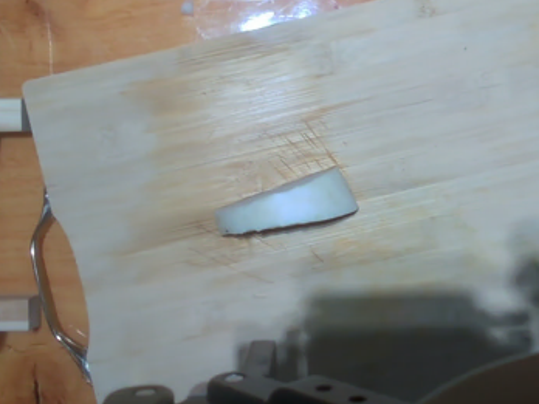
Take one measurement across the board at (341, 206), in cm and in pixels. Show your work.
Real size: about 21.4 cm
Edges: (300, 21), (380, 379)
Apparent size = sqrt((380 - 300)^2 + (379 - 21)^2) = 367 px
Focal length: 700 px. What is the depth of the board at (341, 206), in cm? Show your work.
Depth = focal length * real size / apparent size = 700 * 21.4 / 367 = 40.8 cm
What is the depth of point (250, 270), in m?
0.409
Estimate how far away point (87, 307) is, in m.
0.411
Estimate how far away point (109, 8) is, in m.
0.424
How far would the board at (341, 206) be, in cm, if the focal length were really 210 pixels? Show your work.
Depth = focal length * real size / apparent size = 210 * 21.4 / 367 = 12.2 cm
